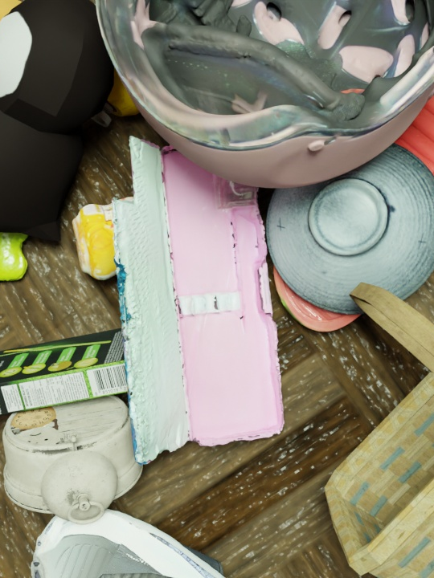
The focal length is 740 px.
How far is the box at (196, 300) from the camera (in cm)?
54.9
